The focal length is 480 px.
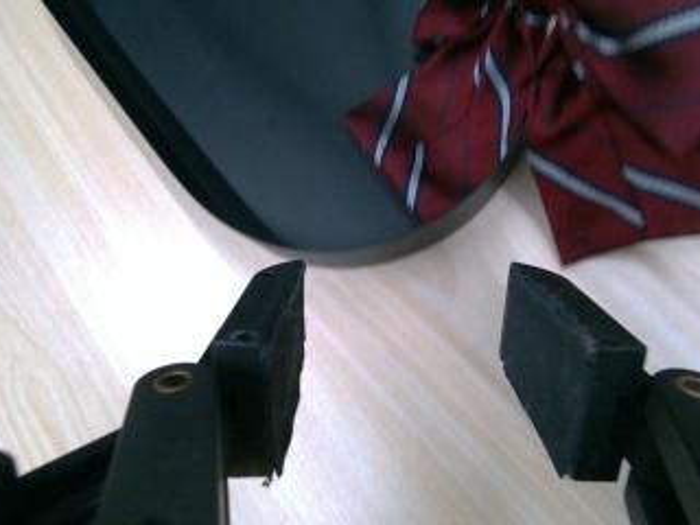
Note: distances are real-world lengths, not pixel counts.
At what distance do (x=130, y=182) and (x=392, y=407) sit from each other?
159 millimetres

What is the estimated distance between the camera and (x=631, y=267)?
173mm

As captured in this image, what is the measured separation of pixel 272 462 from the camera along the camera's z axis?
0.249ft

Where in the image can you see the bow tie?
[593, 121]

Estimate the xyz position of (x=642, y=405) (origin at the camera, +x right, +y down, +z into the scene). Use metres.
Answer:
(0.042, 0.021, 0.067)

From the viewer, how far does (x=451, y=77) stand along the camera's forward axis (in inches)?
7.45

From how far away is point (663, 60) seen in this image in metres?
0.12

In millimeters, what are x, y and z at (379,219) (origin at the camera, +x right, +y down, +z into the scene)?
(12, -17, 193)

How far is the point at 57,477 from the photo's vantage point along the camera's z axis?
6.2cm

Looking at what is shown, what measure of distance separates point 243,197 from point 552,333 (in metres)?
0.16

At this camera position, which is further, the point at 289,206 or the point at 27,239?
the point at 27,239

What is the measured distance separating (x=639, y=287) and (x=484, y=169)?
0.234ft

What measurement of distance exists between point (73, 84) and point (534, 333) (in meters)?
0.26

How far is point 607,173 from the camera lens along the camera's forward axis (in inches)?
6.03

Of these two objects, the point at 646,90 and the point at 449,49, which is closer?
the point at 646,90

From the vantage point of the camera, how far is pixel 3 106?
0.25m

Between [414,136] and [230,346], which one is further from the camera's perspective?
[414,136]

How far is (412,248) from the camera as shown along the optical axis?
181 mm
